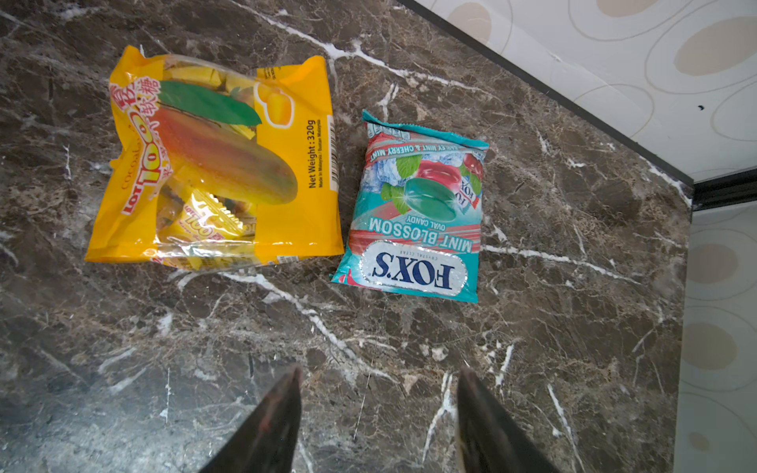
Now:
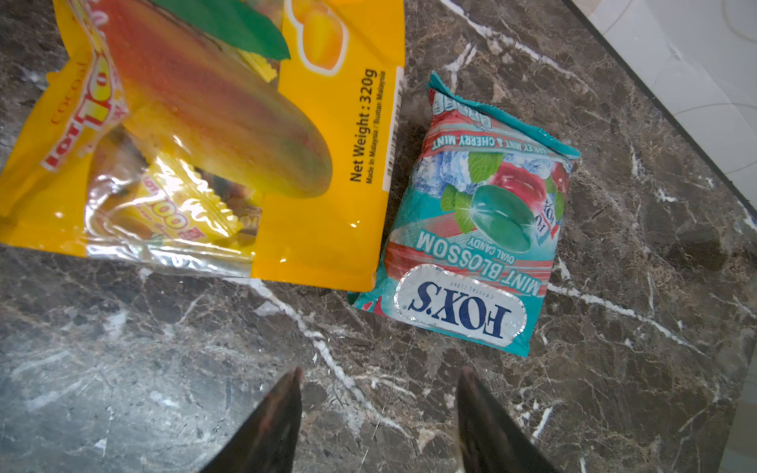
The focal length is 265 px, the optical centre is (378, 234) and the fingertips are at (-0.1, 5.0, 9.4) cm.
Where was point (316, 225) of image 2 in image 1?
[292, 218]
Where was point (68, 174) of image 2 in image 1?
[141, 213]
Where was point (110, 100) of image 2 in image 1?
[159, 167]
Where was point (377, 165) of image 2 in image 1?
[324, 175]
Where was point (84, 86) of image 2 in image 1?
[140, 163]
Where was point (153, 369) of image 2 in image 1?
[194, 353]
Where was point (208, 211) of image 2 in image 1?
[224, 221]
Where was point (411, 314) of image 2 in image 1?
[375, 279]
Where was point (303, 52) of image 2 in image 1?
[269, 118]
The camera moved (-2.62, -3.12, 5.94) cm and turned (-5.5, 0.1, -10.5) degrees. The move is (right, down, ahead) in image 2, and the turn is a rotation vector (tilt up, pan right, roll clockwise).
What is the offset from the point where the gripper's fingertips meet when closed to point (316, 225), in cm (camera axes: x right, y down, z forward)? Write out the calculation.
Match in image 1: (292, 218)
Lens distortion: small
With the camera's turn undone = (292, 218) rotated by (5.5, -0.1, 10.5) degrees = (297, 177)
Parallax in y = 177 - 225 = -48 px
Pixels from centre = 177 - 234 = -57 px
Depth = (focal length × move down - pixels from centre × move ahead) / parallax = (265 × (-3.12) - (-57) × 5.94) / (-48) = (-826.8 - (-338.58)) / (-48) = -488.22 / (-48) = 10.2 cm
Right of the camera = (x - centre x) × depth / focal length = (316 - 378) × 10.2 / 265 = -2.4 cm
Down from the camera = (y - centre y) × depth / focal length = (225 - 234) × 10.2 / 265 = -0.3 cm
Offset = (right, down, depth) - fingertips = (-2.4, -0.3, 10.2) - (-0.1, 5.0, 9.4) = (-2.3, -5.3, 0.8) cm
If I closed now, would that point be between the fingertips? no
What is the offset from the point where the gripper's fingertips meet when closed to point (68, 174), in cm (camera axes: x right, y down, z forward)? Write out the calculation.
Match in image 1: (141, 213)
Lens distortion: small
With the camera's turn undone = (141, 213) rotated by (5.5, -0.1, 10.5) degrees = (146, 143)
Parallax in x = 146 - 68 = 78 px
Pixels from centre = 146 - 378 = -232 px
Depth = (focal length × move right - pixels from centre × move ahead) / parallax = (265 × (-2.62) - (-232) × 5.94) / 78 = (-694.3 - (-1378.08)) / 78 = 683.78 / 78 = 8.8 cm
Right of the camera = (x - centre x) × depth / focal length = (68 - 378) × 8.8 / 265 = -10.3 cm
Down from the camera = (y - centre y) × depth / focal length = (174 - 234) × 8.8 / 265 = -2.0 cm
Offset = (right, down, depth) - fingertips = (-10.3, -2.0, 8.8) - (-0.1, 5.0, 9.4) = (-10.2, -7.0, -0.6) cm
If I closed now, would that point be between the fingertips? no
